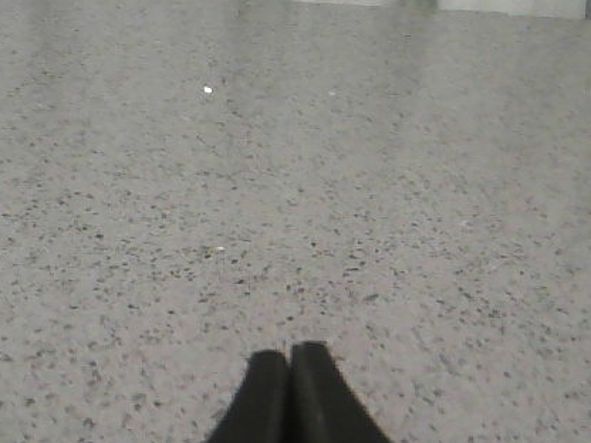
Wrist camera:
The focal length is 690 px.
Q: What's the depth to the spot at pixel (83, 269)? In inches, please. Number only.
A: 9.9
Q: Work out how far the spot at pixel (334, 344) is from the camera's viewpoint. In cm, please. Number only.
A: 22.6
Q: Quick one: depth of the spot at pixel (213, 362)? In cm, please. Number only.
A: 21.5
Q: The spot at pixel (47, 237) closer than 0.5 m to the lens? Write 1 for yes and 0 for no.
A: 1
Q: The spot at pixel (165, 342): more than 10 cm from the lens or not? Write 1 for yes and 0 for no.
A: 1
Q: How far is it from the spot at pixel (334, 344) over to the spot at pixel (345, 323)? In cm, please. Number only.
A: 1.2
